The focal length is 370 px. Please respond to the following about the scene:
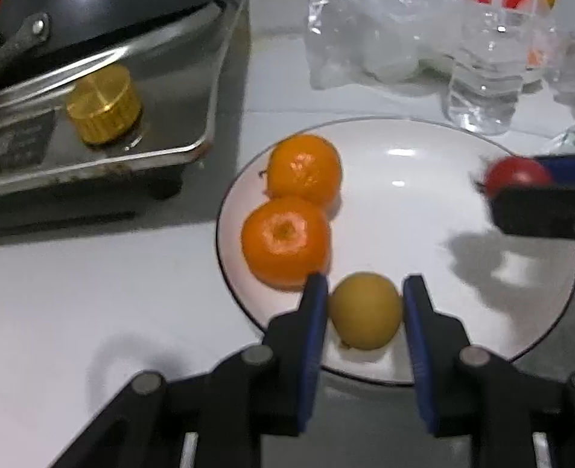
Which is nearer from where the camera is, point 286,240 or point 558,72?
point 286,240

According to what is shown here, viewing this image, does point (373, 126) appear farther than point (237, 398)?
Yes

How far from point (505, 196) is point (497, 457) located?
0.09 meters

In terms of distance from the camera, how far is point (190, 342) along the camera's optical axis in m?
0.16

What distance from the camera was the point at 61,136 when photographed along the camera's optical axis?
176 millimetres

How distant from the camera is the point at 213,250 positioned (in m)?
0.20

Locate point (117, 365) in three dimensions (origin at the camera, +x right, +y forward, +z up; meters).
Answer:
(-0.084, 0.157, -0.063)

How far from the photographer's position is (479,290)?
15.4cm

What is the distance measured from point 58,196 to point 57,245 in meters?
0.03

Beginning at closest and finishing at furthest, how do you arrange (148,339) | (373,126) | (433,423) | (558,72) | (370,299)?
(433,423) < (370,299) < (148,339) < (373,126) < (558,72)

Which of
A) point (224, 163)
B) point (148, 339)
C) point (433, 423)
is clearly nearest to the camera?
point (433, 423)

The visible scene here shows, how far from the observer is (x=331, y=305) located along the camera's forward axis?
11.4cm

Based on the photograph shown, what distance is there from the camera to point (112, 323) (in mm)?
174

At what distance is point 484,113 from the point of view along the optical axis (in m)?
0.25

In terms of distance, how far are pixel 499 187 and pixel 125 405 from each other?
0.425 feet

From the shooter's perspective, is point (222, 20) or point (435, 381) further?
point (222, 20)

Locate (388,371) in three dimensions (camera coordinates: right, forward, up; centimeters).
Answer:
(3.5, 12.5, -5.1)

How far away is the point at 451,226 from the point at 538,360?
88 mm

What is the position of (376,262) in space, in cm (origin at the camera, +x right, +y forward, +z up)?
(4.3, 17.7, -1.4)

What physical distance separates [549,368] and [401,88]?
297 mm

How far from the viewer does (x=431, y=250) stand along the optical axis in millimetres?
178

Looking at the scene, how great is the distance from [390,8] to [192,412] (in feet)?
1.00

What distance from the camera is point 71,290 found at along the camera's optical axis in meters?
0.19
